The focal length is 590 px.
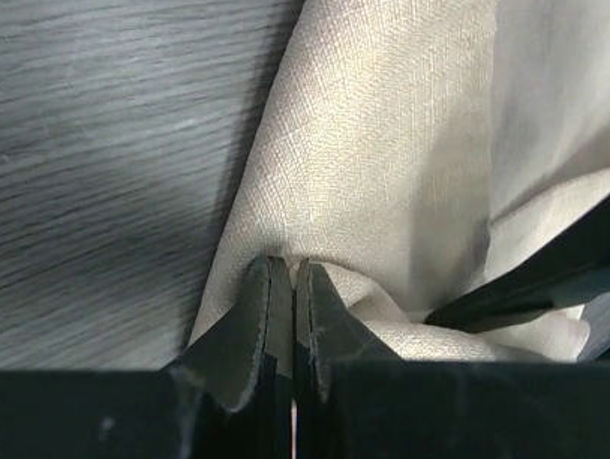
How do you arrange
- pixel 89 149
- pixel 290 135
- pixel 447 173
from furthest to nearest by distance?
pixel 447 173 → pixel 290 135 → pixel 89 149

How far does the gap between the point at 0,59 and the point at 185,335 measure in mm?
78

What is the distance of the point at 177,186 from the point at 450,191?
9.4cm

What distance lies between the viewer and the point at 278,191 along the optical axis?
13.8cm

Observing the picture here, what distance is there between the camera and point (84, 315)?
12.6 centimetres

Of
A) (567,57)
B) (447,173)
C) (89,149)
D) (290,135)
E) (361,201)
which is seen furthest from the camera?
(567,57)

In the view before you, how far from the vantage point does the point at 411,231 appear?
0.18m

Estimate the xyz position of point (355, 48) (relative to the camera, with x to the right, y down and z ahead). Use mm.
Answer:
(12, -41, 133)

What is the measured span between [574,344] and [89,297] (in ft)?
0.74

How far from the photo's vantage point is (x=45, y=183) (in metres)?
0.11

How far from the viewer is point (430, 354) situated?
17.6cm

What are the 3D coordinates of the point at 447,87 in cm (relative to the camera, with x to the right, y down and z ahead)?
(3.9, -3.9, 16.1)

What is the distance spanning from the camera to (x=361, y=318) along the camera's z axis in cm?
16.9

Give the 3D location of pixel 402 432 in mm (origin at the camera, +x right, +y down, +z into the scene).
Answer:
(5, 11, 32)

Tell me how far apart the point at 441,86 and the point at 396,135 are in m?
0.02

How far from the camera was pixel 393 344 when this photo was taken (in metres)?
0.17

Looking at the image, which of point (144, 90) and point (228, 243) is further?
point (228, 243)

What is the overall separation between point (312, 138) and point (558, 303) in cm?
11.1

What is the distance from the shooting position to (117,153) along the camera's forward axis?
117mm

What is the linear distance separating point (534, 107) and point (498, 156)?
25mm

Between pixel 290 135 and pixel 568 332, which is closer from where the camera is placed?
pixel 290 135

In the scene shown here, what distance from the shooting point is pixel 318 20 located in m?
0.13

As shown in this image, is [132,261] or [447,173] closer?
[132,261]
